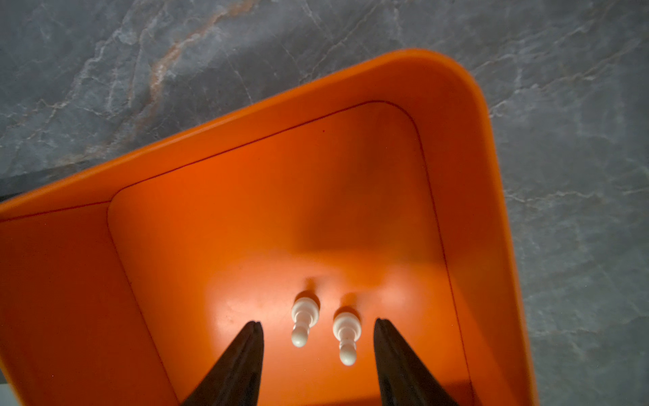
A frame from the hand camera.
please estimate depth for the point at <299, 140>
11.5 centimetres
please estimate depth for the point at <497, 133>
10.8 centimetres
please estimate depth for the point at <194, 71>
11.9 centimetres
please estimate depth for the point at <176, 320>
14.0 centimetres
please estimate depth for the point at <273, 359>
13.8 centimetres
please estimate depth for the point at <178, 50>
11.8 centimetres
